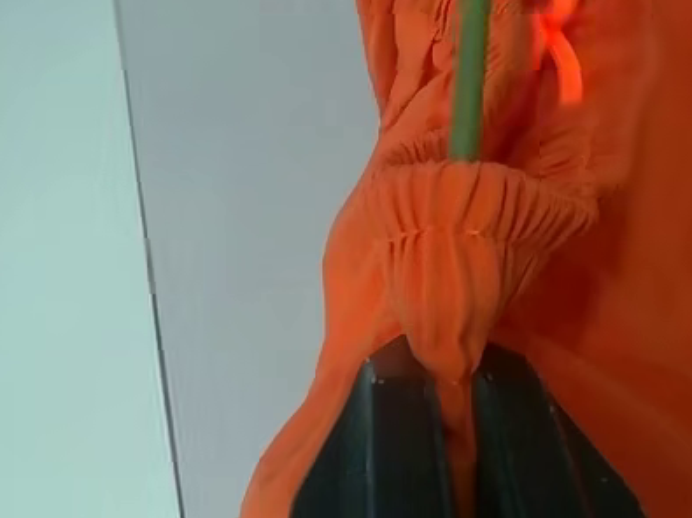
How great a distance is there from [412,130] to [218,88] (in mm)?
259

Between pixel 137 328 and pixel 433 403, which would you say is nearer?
pixel 433 403

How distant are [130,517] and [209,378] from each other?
0.07 meters

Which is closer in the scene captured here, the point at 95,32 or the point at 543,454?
the point at 543,454

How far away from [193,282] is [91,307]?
0.07m

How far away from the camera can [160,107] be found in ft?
1.25

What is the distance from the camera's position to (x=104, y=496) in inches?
12.34

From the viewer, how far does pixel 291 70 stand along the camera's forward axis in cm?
33.5

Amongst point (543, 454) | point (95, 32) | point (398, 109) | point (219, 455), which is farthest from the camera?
point (95, 32)

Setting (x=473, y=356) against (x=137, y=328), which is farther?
(x=137, y=328)

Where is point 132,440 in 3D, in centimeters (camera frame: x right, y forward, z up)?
(-9.9, 31.6, -8.4)

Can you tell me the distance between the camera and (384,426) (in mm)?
69

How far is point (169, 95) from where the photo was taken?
37.8 cm

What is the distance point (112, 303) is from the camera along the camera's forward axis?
35.2 cm

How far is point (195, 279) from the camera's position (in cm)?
32.8

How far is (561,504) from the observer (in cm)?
6.2

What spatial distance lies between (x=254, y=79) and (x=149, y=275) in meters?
0.11

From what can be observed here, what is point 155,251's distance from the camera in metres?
0.35

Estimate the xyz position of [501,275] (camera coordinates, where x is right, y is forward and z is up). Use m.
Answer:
(0.018, 0.079, -0.002)

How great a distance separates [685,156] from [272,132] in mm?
184

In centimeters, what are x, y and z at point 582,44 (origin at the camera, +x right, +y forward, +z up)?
(4.4, 13.0, 4.0)

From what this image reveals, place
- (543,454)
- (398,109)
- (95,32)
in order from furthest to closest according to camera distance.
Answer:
1. (95,32)
2. (398,109)
3. (543,454)

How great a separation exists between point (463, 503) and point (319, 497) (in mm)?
17
